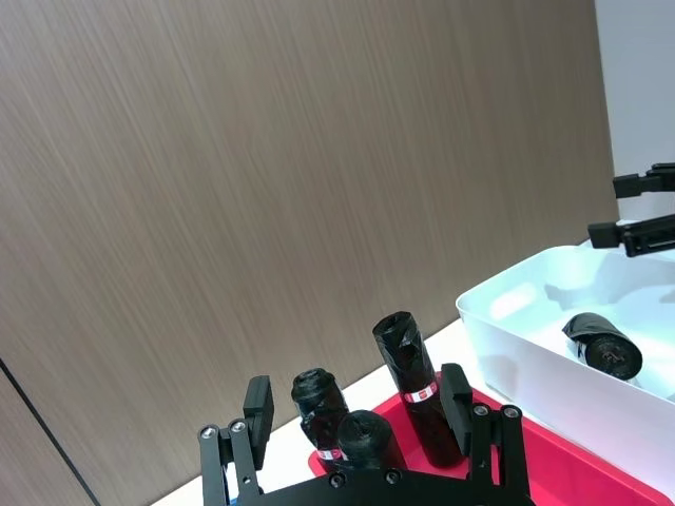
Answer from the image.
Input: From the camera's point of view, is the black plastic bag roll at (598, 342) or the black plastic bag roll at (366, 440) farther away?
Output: The black plastic bag roll at (598, 342)
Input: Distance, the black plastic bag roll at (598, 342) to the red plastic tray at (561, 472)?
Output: About 143 millimeters
